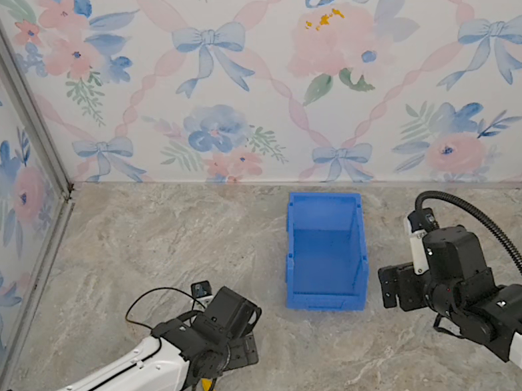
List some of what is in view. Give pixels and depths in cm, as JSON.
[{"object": "blue plastic bin", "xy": [317, 223], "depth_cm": 111.2}]
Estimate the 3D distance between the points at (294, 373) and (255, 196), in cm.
45.4
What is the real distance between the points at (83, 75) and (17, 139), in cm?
20.3
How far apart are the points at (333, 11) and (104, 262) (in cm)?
69.4
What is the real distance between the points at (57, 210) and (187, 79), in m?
0.487
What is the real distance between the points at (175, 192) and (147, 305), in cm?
31.9
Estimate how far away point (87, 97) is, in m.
1.071
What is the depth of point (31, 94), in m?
1.049
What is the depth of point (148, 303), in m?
1.021
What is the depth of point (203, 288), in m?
0.803
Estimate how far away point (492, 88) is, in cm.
105.1
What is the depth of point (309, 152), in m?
1.189
